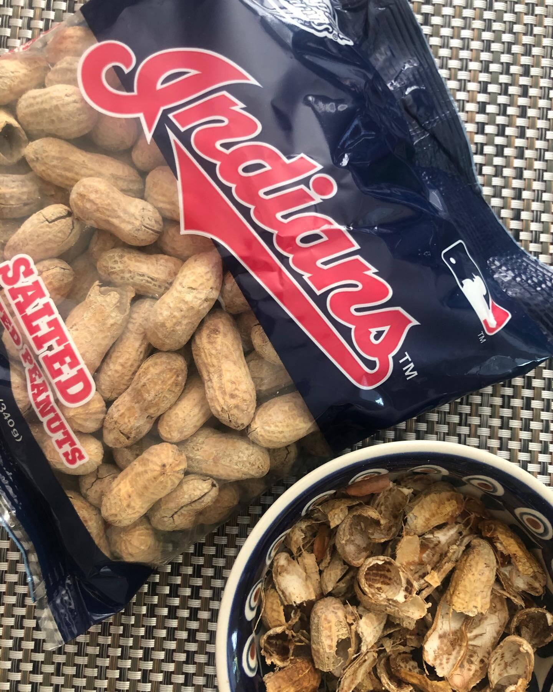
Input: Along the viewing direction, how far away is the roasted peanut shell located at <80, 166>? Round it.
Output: Around 29 centimetres.
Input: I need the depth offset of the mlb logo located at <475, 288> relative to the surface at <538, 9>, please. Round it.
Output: Around -5 centimetres.
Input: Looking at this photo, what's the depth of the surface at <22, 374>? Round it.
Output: Around 29 centimetres.
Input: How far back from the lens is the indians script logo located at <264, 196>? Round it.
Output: Around 28 centimetres.
